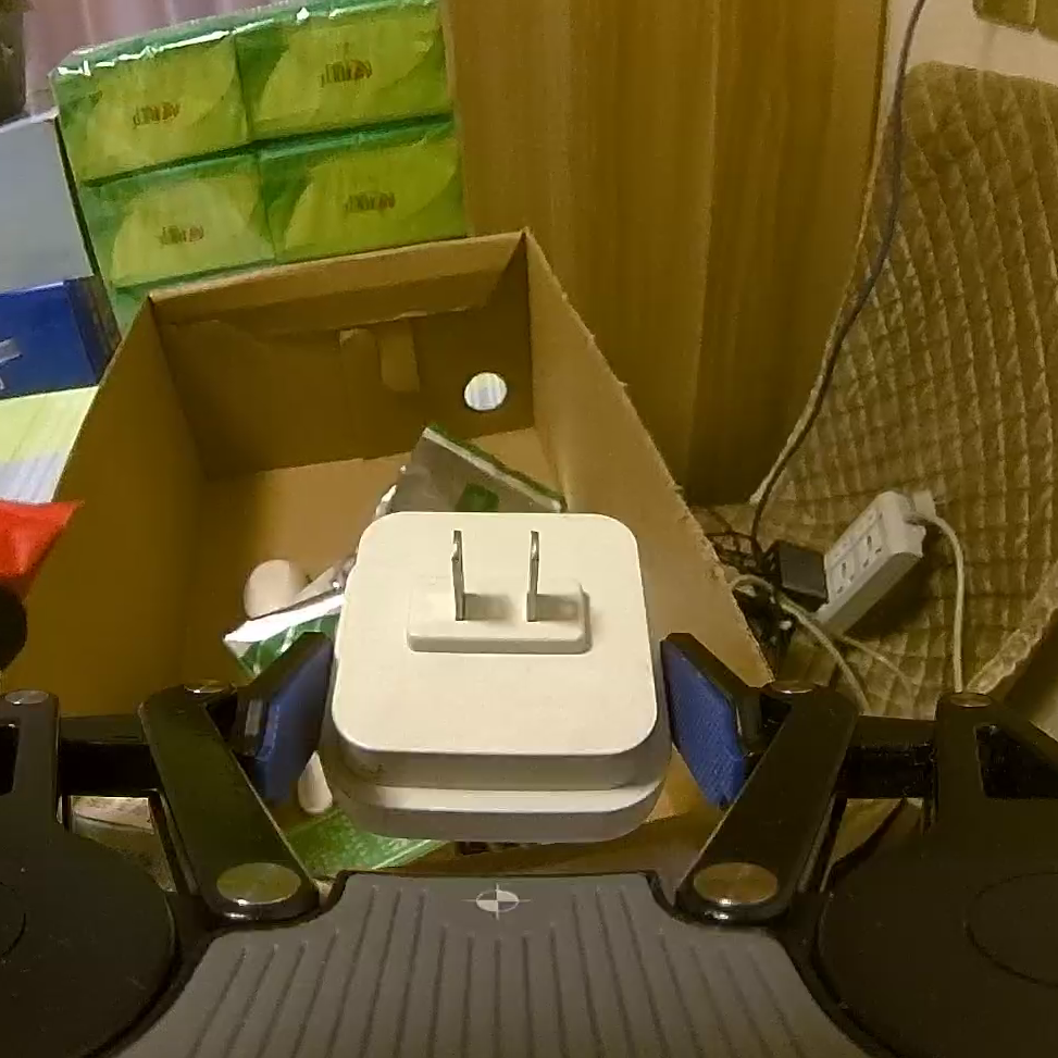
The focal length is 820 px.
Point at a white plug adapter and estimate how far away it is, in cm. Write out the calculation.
Location: (495, 691)
Endpoints: (333, 675), (660, 677)
Size in the image = sqrt((660 - 333)^2 + (677 - 675)^2) = 327 px
Actual size: about 5.0 cm
Depth = focal length * actual size / size in the image = 820 * 5.0 / 327 = 12.5 cm
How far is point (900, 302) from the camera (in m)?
0.70
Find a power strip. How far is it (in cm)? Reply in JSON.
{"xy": [881, 544], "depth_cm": 66.3}
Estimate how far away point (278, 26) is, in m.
0.44
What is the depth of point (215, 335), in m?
0.42
